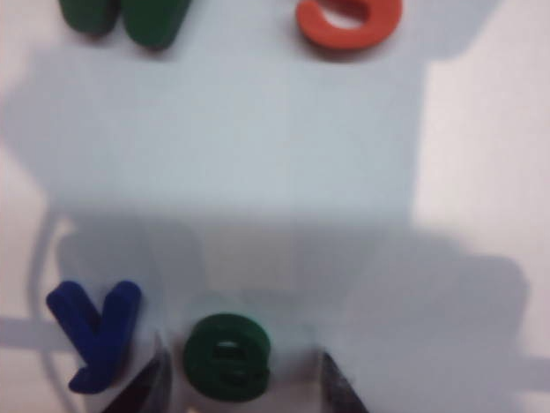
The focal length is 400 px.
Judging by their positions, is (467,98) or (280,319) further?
(280,319)

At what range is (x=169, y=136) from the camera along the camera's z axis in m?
0.09

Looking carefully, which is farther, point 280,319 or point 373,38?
point 280,319

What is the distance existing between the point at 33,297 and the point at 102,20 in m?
0.07

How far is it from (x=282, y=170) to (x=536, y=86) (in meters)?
0.05

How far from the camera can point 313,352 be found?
10.4 cm

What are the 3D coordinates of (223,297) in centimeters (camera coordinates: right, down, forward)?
(-1.3, 2.3, 10.1)

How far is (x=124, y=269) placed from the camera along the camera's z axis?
0.10 meters

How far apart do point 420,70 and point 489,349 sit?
2.71 inches

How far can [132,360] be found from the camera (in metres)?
0.11

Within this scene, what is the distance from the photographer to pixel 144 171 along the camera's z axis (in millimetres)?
93

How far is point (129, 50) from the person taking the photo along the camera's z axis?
84 mm

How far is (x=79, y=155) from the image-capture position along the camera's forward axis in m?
0.09

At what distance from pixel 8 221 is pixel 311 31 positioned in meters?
0.09

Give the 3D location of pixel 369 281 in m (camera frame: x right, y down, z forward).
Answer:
(0.023, 0.018, 0.096)

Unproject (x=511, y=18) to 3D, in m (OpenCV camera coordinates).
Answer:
(0.045, -0.036, 0.075)

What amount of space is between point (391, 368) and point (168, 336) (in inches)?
2.30

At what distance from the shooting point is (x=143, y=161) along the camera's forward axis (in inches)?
3.63

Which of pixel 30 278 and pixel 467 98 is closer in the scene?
pixel 467 98

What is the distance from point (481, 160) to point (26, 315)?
0.12m

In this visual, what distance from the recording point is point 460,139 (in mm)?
83
